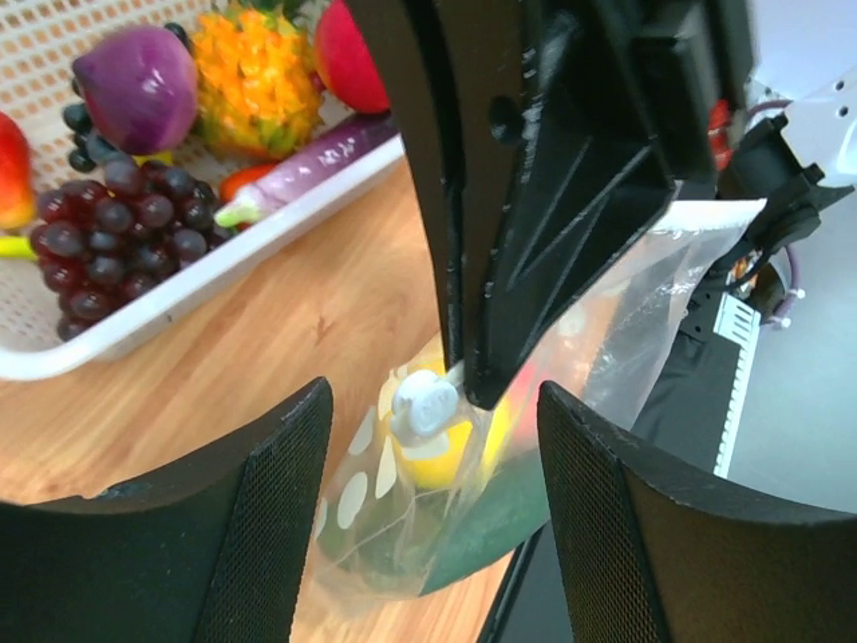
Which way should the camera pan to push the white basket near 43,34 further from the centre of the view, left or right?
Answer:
right
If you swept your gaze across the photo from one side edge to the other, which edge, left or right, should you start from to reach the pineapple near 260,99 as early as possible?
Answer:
left
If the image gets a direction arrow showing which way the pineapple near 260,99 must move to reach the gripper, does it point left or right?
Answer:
right
